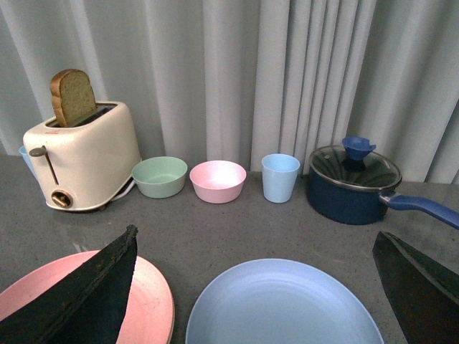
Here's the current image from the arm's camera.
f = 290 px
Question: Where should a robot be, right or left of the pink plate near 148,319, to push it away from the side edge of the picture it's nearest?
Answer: left

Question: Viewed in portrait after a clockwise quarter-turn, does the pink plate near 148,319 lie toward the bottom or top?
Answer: top

